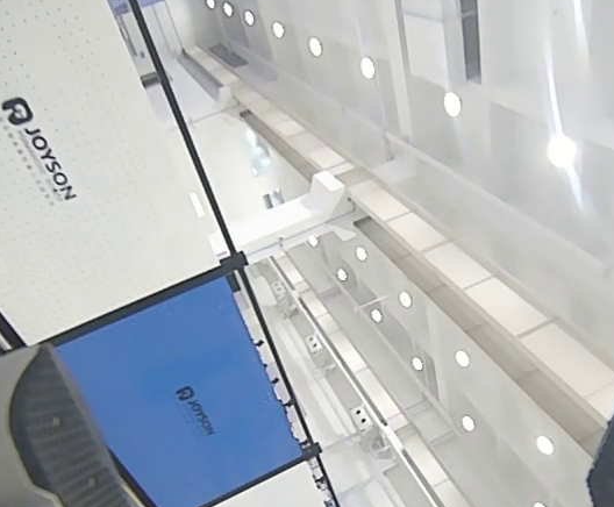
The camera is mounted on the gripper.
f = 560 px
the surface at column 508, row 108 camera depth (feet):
20.3
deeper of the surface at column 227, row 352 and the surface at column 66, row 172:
surface at column 227, row 352
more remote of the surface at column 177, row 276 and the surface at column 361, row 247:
surface at column 361, row 247
